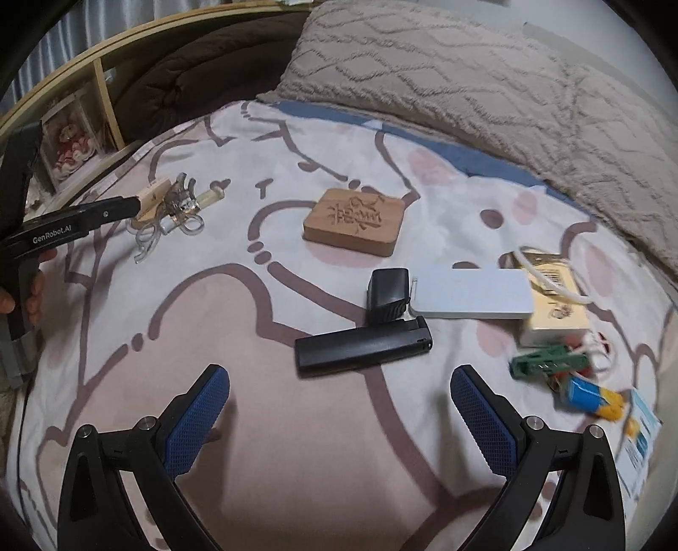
<question>i need the depth for the yellow box at 551,305
Tell me briefly.</question>
<answer>The camera is 5.2 in from the yellow box at 551,305.</answer>
<question>i need the depth for the black cap at 388,295
Tell me briefly.</question>
<answer>The camera is 5.8 in from the black cap at 388,295.</answer>
<question>i need the depth for the carved wooden block at 355,221
Tell me briefly.</question>
<answer>The camera is 7.9 in from the carved wooden block at 355,221.</answer>
<question>i need the depth for the white power bank at 473,298
Tell me briefly.</question>
<answer>The camera is 5.9 in from the white power bank at 473,298.</answer>
